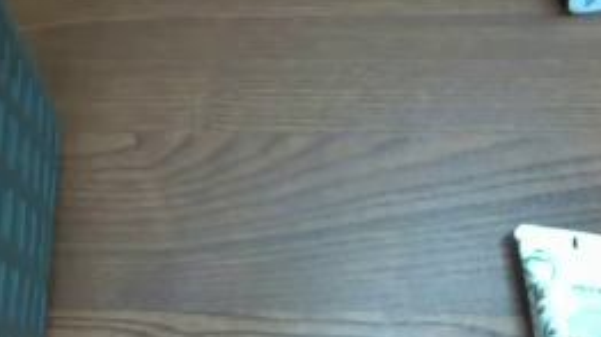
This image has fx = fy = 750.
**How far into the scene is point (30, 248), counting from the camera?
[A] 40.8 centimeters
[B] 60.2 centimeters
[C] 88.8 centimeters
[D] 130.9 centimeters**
A

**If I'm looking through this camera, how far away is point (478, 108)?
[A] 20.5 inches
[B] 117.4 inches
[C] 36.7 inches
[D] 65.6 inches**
A

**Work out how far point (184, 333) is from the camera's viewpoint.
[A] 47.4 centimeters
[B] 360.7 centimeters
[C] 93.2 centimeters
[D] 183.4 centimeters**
A

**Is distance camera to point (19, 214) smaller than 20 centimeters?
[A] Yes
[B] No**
B

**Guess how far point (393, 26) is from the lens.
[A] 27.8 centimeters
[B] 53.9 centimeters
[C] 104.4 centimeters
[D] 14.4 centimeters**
B

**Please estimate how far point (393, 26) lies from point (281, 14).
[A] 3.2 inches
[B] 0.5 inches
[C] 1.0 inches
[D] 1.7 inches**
A

